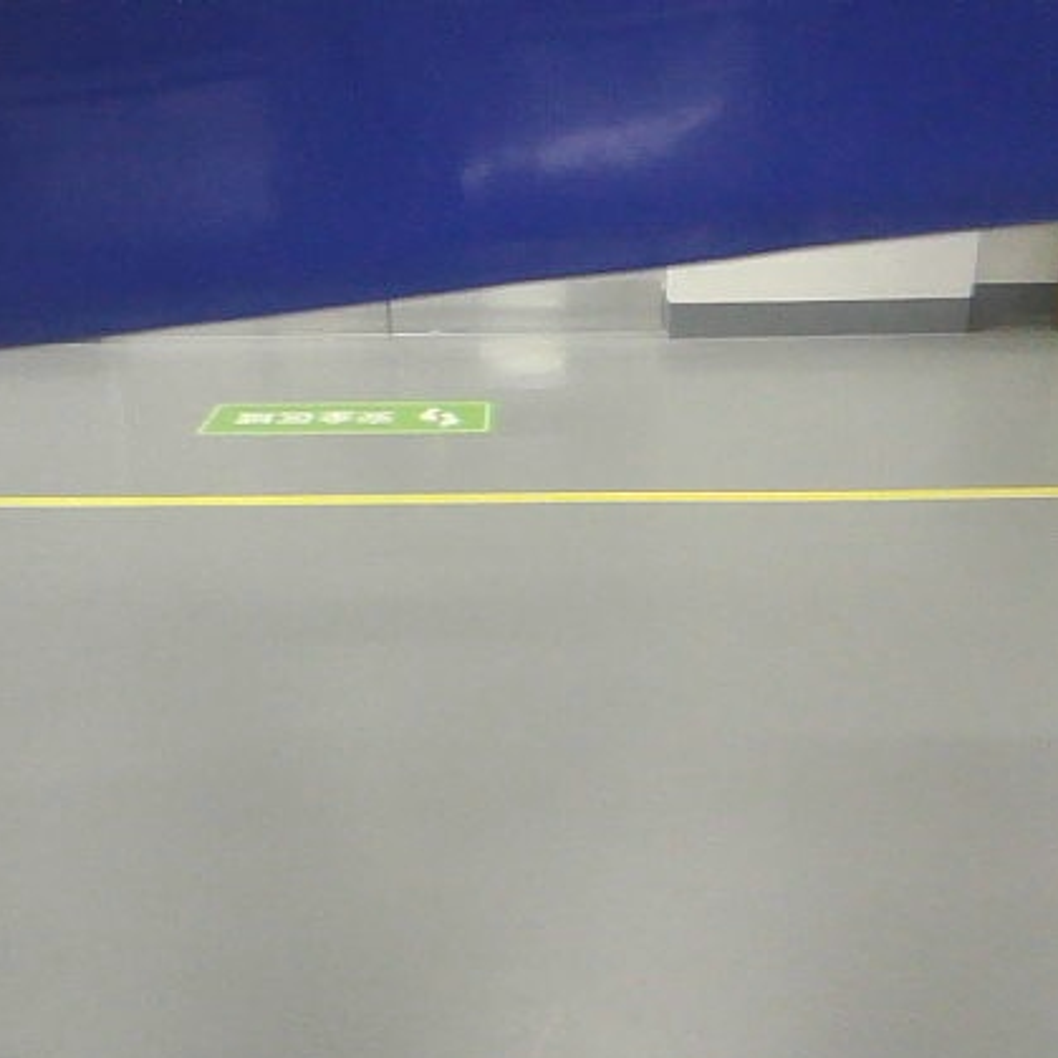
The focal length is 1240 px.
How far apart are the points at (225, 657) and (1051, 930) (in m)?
1.314
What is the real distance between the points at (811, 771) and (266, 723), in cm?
82.2
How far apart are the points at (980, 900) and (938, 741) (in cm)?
42.3
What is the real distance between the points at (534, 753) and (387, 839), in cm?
29.0
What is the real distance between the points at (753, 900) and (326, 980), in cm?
51.8
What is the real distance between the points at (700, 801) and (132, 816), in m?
0.771
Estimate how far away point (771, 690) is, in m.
1.924
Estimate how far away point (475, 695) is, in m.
1.945
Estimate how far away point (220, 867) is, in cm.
157.0
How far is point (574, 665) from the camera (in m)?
2.044
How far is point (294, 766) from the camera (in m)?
1.752
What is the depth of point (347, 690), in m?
1.962
